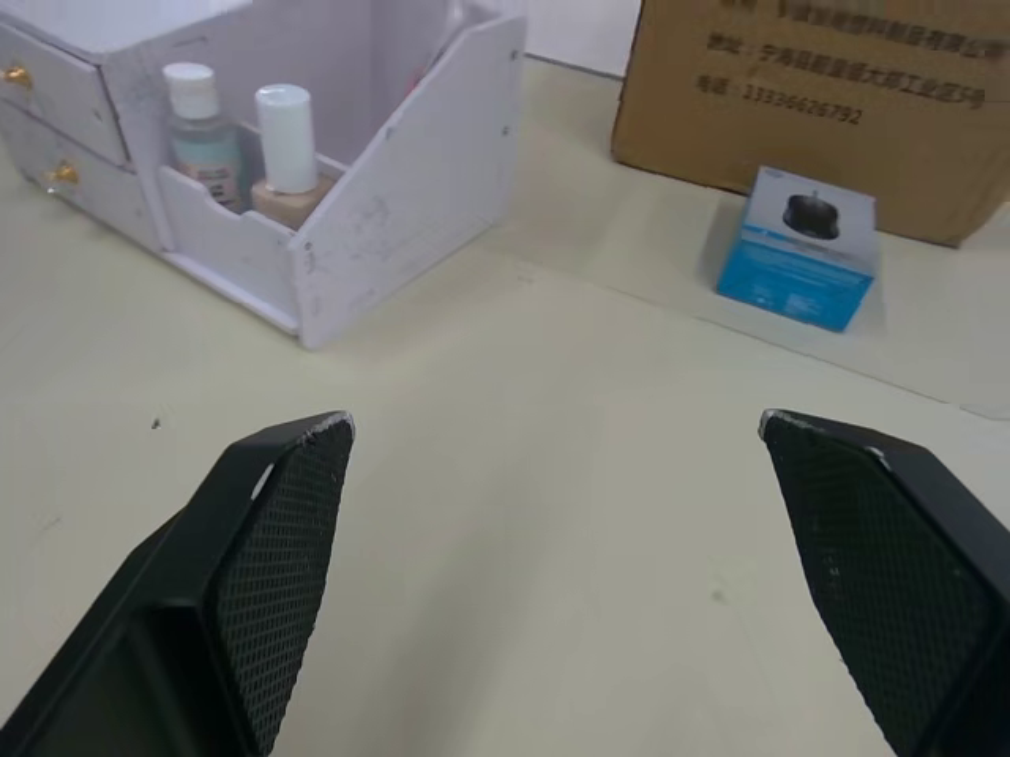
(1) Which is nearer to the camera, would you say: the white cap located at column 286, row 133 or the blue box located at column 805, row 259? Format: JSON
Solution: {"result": "white cap"}
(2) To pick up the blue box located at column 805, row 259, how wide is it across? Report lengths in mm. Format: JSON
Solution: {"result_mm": 81}
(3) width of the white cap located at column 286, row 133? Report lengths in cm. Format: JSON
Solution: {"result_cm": 2.2}
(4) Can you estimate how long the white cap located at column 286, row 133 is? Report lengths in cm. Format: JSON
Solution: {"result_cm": 4.8}
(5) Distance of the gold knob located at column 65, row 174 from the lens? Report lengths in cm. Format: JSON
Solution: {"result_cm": 35.1}
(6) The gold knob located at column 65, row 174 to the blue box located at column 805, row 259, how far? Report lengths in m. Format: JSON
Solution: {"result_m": 0.431}
